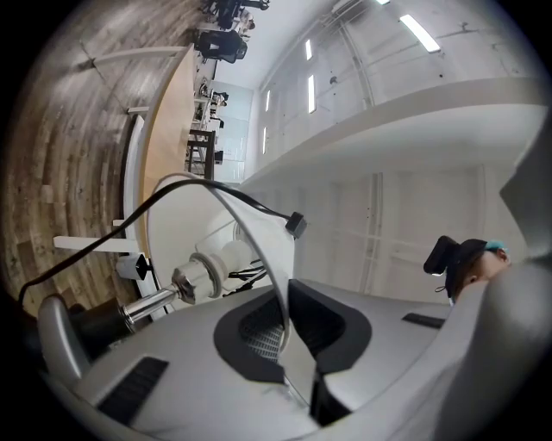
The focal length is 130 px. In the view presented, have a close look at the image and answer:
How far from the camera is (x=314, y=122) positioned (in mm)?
3513

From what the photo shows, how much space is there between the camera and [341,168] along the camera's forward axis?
6.779ft

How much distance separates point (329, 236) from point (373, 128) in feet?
8.979

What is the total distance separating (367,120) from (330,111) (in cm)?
300.0

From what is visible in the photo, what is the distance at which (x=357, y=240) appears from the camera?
8.293 feet

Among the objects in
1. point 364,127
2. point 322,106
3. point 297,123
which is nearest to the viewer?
point 364,127

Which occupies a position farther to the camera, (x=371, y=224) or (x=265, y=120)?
(x=265, y=120)

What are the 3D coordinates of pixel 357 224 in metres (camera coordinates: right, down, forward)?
(1.662, 0.100, 2.520)

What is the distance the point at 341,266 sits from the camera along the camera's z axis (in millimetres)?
2916

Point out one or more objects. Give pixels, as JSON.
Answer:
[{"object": "shade", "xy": [260, 250]}]

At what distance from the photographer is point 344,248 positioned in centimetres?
283.5

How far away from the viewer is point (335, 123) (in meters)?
2.889

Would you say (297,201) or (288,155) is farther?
(297,201)

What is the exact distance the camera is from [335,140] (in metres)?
1.285

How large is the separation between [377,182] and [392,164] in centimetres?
46.4

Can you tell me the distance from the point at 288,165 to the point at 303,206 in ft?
6.597

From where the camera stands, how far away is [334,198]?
10.014 feet

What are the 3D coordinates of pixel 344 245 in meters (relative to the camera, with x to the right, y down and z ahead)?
(1.530, 0.596, 2.831)
